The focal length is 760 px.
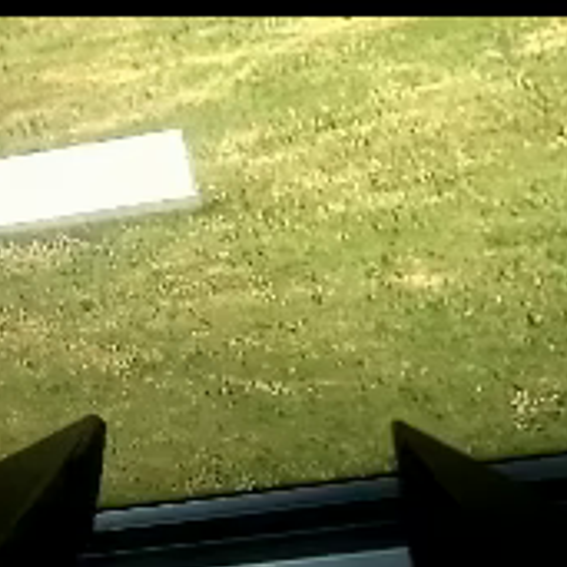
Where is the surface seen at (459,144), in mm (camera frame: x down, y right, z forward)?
(-63, 79, 358)

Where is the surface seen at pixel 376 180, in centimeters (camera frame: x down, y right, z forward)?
(-4.8, 4.3, 36.5)

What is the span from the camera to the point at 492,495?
12.6 centimetres

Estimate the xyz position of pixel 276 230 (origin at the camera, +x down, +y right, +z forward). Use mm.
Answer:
(-26, -3, 374)

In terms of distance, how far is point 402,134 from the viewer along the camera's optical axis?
35.7 centimetres

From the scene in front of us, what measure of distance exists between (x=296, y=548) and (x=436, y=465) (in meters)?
0.309

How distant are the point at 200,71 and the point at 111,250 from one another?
3.86 inches

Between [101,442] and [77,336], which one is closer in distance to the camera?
[101,442]

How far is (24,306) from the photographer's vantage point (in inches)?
15.49

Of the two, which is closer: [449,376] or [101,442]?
[101,442]

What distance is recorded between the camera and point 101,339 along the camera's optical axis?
397mm

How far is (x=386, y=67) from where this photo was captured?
0.348 metres

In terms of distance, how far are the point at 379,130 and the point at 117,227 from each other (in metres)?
0.134

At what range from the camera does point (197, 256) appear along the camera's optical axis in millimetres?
380

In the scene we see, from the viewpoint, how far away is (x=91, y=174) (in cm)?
36.8

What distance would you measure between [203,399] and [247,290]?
0.068 meters

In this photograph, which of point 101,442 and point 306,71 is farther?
point 306,71

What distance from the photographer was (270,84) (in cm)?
35.2

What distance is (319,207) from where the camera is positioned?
0.370 metres

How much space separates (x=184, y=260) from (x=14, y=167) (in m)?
0.094

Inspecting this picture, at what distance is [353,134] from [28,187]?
0.160 m
